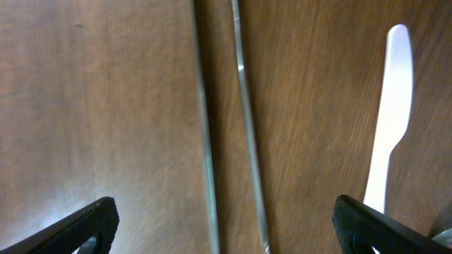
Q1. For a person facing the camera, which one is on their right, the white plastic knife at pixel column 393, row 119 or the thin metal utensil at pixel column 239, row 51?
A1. the thin metal utensil

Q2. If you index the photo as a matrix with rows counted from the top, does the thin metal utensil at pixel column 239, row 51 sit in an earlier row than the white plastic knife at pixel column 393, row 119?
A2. yes

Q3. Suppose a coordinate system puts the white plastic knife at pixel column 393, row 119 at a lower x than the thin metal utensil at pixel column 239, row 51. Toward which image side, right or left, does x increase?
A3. left

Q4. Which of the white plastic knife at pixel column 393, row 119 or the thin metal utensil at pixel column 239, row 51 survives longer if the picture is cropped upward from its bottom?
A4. the thin metal utensil

